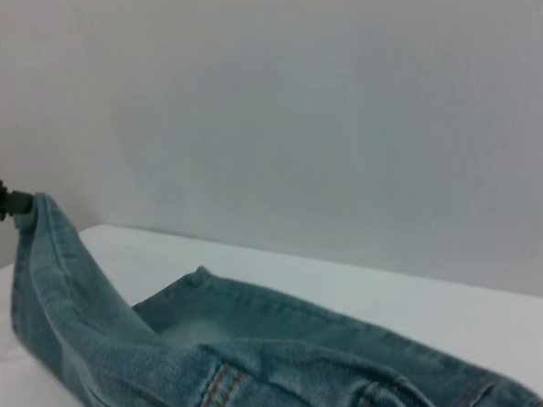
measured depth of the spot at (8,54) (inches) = 36
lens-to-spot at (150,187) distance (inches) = 31
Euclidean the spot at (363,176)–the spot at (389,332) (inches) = 6
